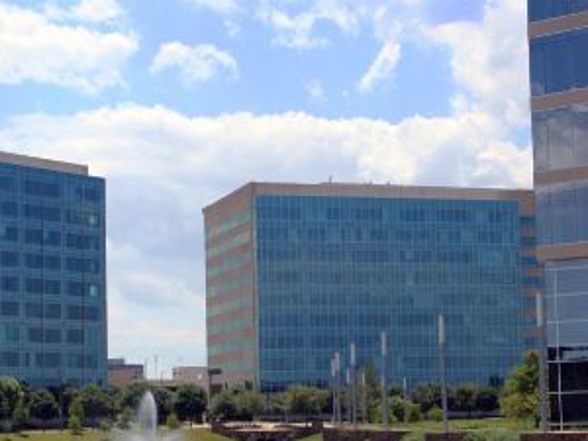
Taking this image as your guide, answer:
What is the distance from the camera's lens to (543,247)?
62.0 meters

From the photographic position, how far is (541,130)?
63352mm

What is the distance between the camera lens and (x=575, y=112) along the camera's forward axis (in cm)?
6231

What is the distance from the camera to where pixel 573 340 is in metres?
60.3

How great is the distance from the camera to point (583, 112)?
62.0 meters

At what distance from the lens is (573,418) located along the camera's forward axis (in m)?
60.2
